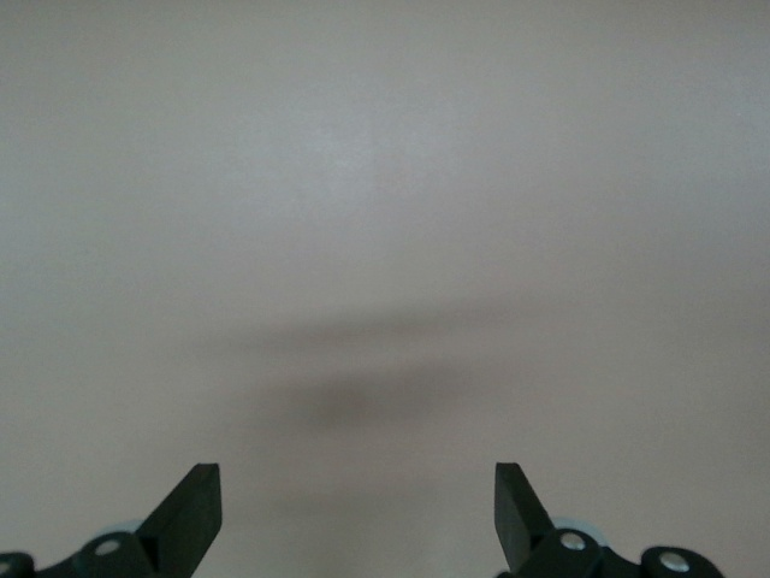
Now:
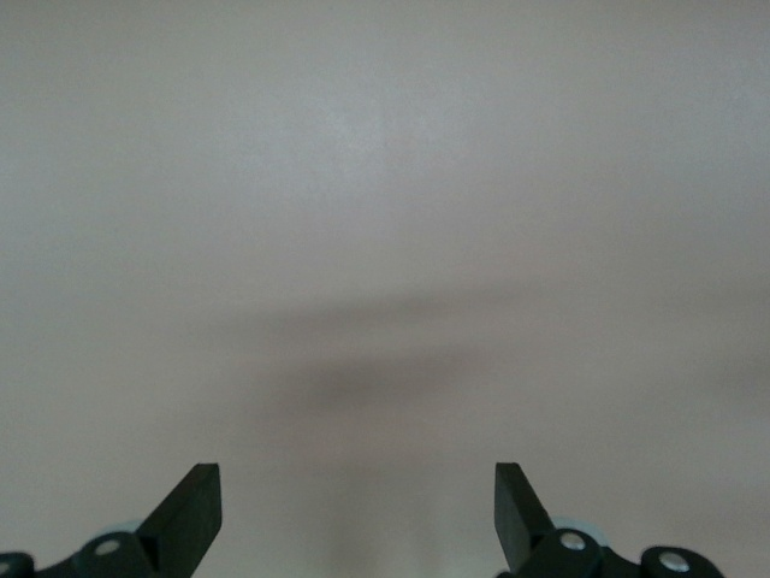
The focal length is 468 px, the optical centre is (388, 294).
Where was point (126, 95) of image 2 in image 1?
[101, 109]
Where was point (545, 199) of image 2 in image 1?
[543, 219]
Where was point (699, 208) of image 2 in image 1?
[704, 229]
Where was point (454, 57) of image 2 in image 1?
[447, 71]
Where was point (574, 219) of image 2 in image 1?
[574, 240]
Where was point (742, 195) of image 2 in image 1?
[748, 215]
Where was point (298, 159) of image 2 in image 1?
[283, 176]
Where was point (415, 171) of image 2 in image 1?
[407, 189]
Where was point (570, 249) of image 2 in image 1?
[570, 272]
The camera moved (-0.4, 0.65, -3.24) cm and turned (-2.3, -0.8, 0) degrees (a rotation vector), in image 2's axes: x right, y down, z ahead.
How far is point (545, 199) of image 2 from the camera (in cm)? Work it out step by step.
Match in image 1: (543, 219)
Lens distortion: small
Corrected for the turn = (543, 219) rotated by (2.3, 0.8, 0) degrees = (551, 199)
Shift in x = 551 - 545 = 6 px, too small to triangulate
Estimated depth: about 54.3 cm
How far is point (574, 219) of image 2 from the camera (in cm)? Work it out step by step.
Match in image 1: (574, 240)
Lens distortion: small
Corrected for the turn = (574, 240) rotated by (2.3, 0.8, 0) degrees = (583, 221)
Shift in x = 583 - 574 = 9 px, too small to triangulate
Estimated depth: about 54.9 cm
